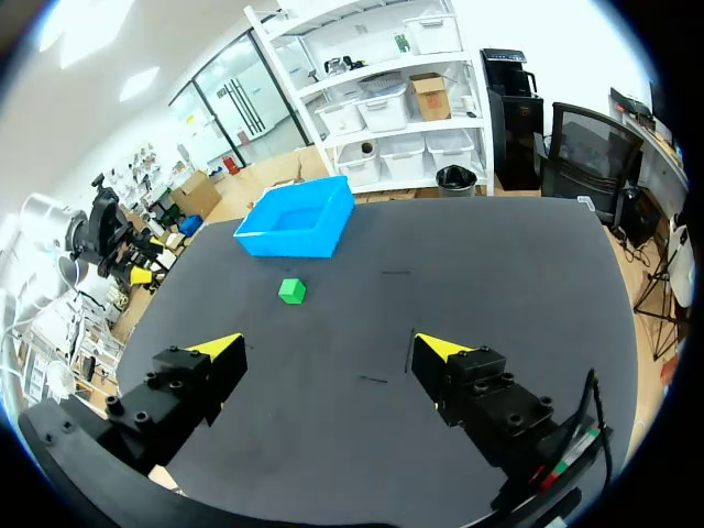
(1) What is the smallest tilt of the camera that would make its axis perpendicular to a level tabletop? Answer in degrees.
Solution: 44
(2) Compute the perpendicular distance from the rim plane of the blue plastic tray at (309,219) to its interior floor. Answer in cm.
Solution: 6.7
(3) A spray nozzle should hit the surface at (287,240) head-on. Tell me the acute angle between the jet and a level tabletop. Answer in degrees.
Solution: 4
